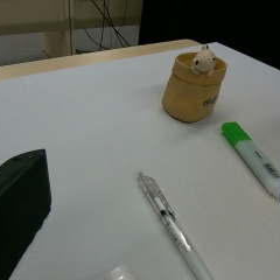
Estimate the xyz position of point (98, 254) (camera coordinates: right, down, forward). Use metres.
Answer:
(-0.033, 0.091, 0.201)

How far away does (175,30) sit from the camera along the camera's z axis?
1.378 metres

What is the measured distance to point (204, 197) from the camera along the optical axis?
10.17 inches

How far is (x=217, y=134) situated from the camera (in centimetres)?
34.9

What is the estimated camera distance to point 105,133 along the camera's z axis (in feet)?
1.054

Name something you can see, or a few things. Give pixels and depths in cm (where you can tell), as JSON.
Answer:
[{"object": "green-capped highlighter", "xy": [252, 157], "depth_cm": 29.4}, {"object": "tan sack-shaped pot", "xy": [194, 87], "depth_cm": 32.7}, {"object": "clear pen", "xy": [173, 227]}]

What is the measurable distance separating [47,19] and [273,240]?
176.0 cm

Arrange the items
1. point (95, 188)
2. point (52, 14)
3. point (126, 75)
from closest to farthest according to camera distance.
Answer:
point (95, 188) → point (126, 75) → point (52, 14)

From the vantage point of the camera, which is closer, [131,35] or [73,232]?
[73,232]

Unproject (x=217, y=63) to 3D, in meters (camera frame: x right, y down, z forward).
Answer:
(0.107, -0.105, 0.343)

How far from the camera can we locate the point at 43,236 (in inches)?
8.14

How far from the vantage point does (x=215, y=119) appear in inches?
14.93

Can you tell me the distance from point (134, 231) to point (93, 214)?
4.0 centimetres

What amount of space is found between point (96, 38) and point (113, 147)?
2.051 metres

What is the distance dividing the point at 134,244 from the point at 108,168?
0.296 ft

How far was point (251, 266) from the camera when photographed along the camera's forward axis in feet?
0.679

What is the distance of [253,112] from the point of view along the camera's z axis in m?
0.410

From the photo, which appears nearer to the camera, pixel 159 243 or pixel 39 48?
pixel 159 243
